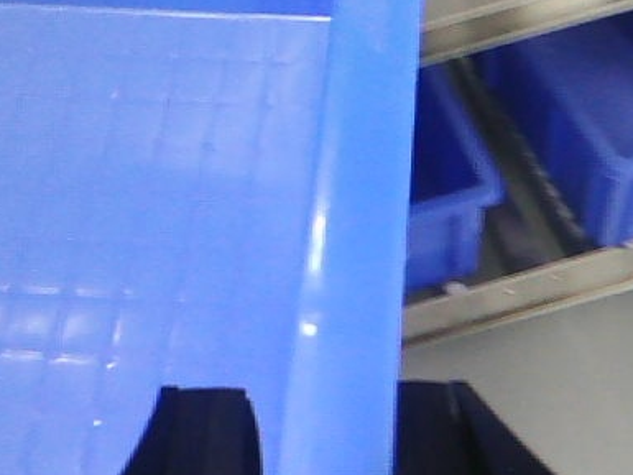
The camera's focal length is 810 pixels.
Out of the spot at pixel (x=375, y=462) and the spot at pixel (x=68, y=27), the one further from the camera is the spot at pixel (x=68, y=27).
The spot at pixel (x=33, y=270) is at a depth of 28.9 centimetres.
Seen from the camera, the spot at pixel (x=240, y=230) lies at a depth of 30.2 centimetres.
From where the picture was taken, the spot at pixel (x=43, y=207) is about 29.9 centimetres away.
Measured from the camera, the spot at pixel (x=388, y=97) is 13.6 centimetres away.
